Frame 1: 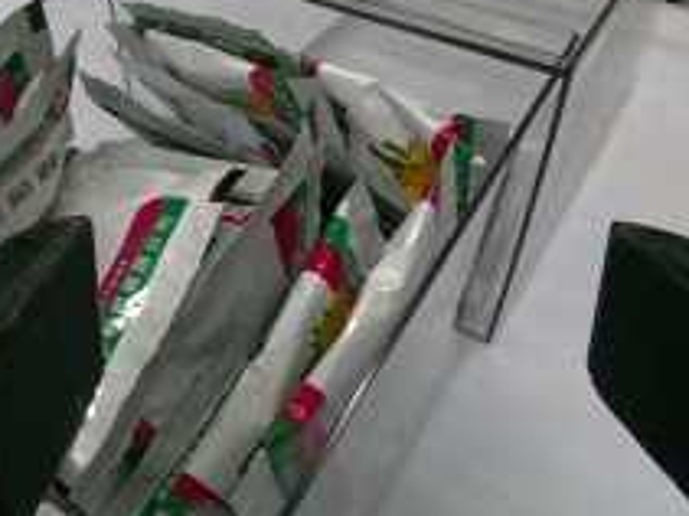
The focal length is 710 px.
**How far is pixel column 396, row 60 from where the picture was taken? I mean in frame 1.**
Around 7.7 inches.

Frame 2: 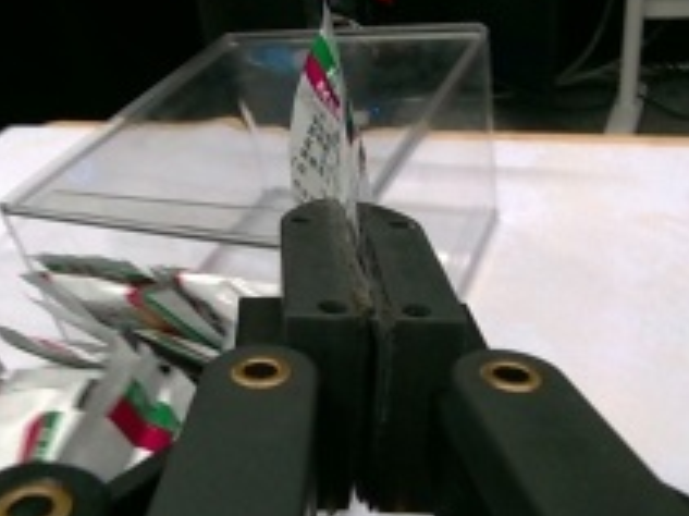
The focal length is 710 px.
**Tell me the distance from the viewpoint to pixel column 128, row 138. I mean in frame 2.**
It's 13.3 inches away.

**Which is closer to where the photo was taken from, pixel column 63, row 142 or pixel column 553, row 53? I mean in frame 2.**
It's pixel column 63, row 142.

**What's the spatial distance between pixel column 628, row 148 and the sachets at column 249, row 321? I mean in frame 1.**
It's about 9.6 inches.

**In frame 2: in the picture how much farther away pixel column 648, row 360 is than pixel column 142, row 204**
About 1.8 inches further away.

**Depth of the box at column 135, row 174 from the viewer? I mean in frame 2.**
Roughly 13.6 inches from the viewpoint.

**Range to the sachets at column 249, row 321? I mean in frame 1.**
5.4 inches or so.

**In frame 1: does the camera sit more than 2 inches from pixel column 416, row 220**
yes

